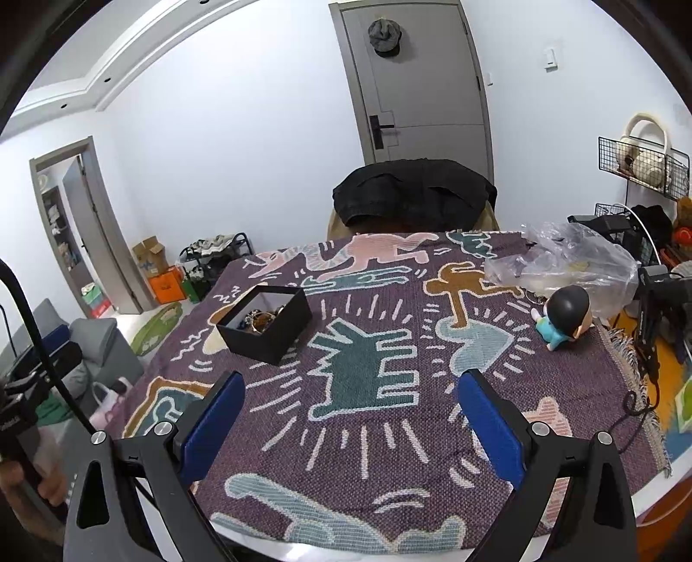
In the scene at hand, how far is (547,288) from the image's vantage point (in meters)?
0.301

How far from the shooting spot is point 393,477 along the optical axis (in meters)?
0.208

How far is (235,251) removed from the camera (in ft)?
6.278

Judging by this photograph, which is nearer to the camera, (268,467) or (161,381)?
(268,467)

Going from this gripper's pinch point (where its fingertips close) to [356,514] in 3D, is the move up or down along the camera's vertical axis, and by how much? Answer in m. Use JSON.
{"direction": "down", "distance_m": 0.159}

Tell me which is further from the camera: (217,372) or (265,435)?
(217,372)

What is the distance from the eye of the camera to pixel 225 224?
1956 millimetres

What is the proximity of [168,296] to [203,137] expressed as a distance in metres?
1.625

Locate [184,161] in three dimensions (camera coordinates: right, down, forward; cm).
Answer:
(-134.4, -110.8, 165.3)

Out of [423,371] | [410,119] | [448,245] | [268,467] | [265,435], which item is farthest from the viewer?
[410,119]

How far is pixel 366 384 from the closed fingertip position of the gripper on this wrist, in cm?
19.5

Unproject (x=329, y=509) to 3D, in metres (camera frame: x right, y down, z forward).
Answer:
(-0.019, 0.196, 0.188)

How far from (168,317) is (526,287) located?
2.657m

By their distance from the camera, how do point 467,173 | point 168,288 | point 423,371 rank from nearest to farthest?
point 423,371 → point 467,173 → point 168,288

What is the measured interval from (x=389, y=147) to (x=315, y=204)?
2.195ft

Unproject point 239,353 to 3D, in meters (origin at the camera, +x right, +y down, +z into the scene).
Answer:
(-0.176, 0.089, 0.395)

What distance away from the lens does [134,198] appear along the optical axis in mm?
1840

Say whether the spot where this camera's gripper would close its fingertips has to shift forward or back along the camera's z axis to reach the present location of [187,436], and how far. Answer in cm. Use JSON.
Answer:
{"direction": "back", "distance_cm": 6.6}

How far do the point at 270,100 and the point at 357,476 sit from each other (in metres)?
1.998

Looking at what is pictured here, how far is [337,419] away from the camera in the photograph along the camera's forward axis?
27.5 cm

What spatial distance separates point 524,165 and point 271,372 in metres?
1.486

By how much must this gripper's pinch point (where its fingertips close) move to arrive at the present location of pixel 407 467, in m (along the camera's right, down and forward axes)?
(0.053, 0.126, 0.085)

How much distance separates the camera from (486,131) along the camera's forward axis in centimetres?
135.7

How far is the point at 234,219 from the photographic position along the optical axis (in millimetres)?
1928

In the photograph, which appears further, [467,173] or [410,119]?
[410,119]

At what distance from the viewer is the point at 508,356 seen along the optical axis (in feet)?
0.958

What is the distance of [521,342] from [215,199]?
218.8 cm
